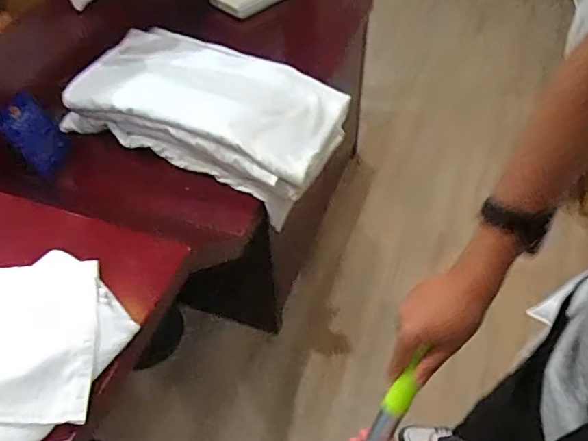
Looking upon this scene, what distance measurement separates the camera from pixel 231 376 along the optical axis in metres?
1.439

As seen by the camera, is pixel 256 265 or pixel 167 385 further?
pixel 256 265

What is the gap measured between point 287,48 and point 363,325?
878mm

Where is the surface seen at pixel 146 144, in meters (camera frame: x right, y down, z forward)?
(-0.307, -0.159, 1.082)

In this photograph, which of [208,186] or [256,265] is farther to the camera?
[256,265]

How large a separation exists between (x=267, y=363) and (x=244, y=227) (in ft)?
2.074

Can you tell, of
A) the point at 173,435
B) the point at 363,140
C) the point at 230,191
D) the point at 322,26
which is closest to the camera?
the point at 230,191

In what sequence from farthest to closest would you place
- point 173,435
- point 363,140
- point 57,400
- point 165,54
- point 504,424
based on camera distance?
point 363,140
point 173,435
point 165,54
point 504,424
point 57,400

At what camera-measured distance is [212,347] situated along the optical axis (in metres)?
1.462

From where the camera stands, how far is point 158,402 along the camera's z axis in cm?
134.0

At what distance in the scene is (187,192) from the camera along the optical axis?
1.030 meters

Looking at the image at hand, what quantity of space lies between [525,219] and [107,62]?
3.160 feet

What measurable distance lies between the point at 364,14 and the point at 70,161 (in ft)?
3.286

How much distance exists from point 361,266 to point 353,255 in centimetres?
4.2

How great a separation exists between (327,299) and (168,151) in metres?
0.738

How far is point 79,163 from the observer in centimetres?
107.9

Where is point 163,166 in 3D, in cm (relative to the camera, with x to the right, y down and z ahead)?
(-26.9, -11.2, 107.0)

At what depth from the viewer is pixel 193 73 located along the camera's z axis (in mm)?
1156

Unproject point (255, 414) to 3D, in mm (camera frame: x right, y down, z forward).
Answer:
(-103, 522, 1398)

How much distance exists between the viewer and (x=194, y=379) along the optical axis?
4.608 feet

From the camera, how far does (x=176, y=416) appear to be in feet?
4.391

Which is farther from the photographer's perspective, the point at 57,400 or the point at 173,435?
the point at 173,435

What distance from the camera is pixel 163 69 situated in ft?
3.756
